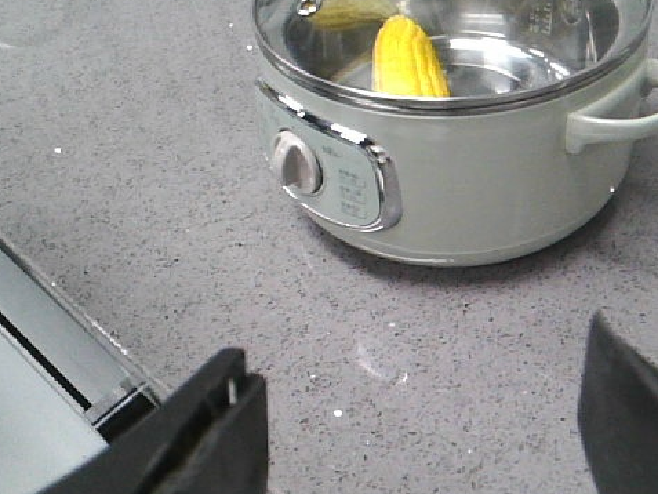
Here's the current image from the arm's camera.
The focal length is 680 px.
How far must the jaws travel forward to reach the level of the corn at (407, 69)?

Estimated 13.5 inches.

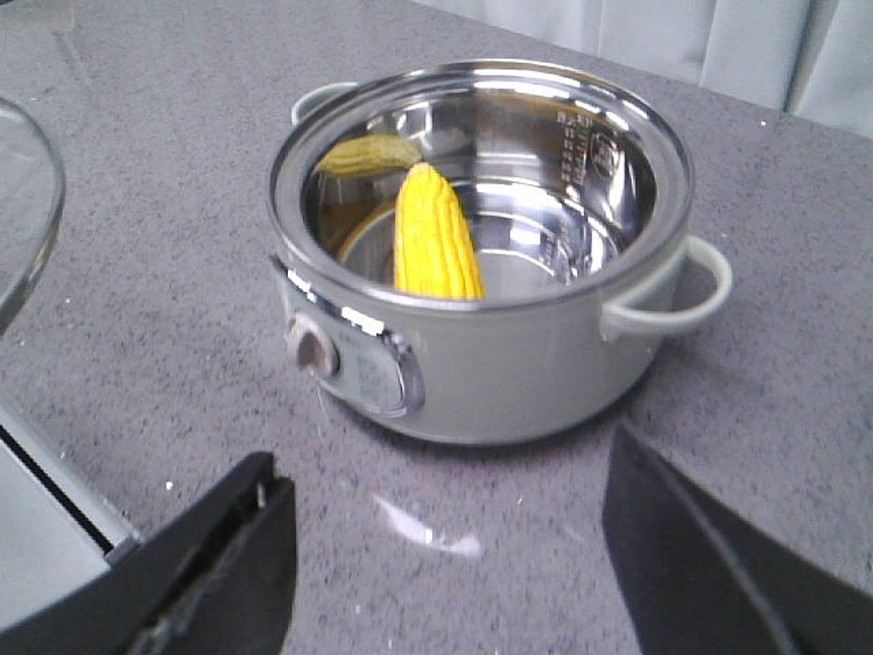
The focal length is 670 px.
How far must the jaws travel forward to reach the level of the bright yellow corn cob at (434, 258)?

Estimated 11.0 inches.

